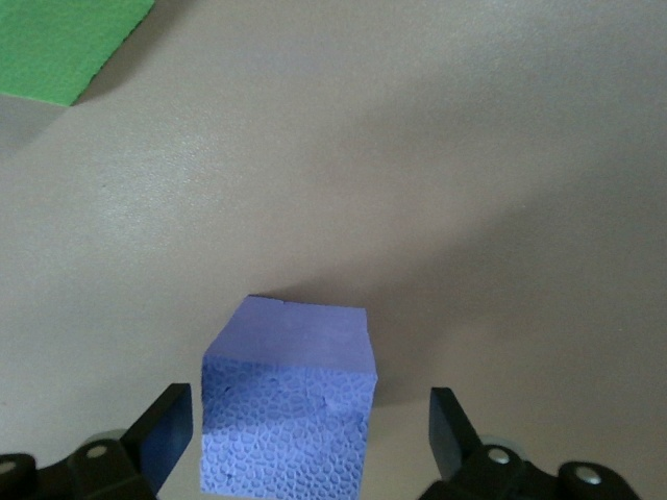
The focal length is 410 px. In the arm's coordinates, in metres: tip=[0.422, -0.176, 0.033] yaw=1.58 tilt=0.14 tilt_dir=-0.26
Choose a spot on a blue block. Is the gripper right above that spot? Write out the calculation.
Blue block: pixel (288, 372)
Where the gripper would land: (311, 407)
Gap right in the picture ≈ -0.005 m
Gap up in the picture ≈ 0.028 m
Picture right, in the arm's axes = (cos(yaw), sin(yaw)) = (cos(1.58), sin(1.58)) = (-0.009, 1.000)
Picture up, in the arm's axes = (-sin(yaw), cos(yaw)) = (-1.000, -0.009)
Move = gap right * picture right + gap up * picture up = -0.005 * (-0.009, 1.000) + 0.028 * (-1.000, -0.009) = (-0.028, -0.005) m
Target = tip + move = (0.422, -0.176) + (-0.028, -0.005) = (0.394, -0.181) m
Length of the move = sqrt((-0.028)^2 + (-0.005)^2) = 0.028 m
Lined up (within 0.02 m)? 0.028 >= 0.02, so no
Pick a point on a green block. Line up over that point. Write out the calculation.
Green block: pixel (56, 42)
Where the gripper would land: (311, 407)
Gap right in the picture ≈ -0.087 m
Gap up in the picture ≈ 0.141 m
Picture right, in the arm's axes = (cos(yaw), sin(yaw)) = (cos(1.58), sin(1.58)) = (-0.009, 1.000)
Picture up, in the arm's axes = (-sin(yaw), cos(yaw)) = (-1.000, -0.009)
Move = gap right * picture right + gap up * picture up = -0.087 * (-0.009, 1.000) + 0.141 * (-1.000, -0.009) = (-0.140, -0.088) m
Target = tip + move = (0.422, -0.176) + (-0.140, -0.088) = (0.282, -0.264) m
Length of the move = sqrt((-0.140)^2 + (-0.088)^2) = 0.165 m
Lined up before moving (within 0.02 m)? 0.165 >= 0.02, so no
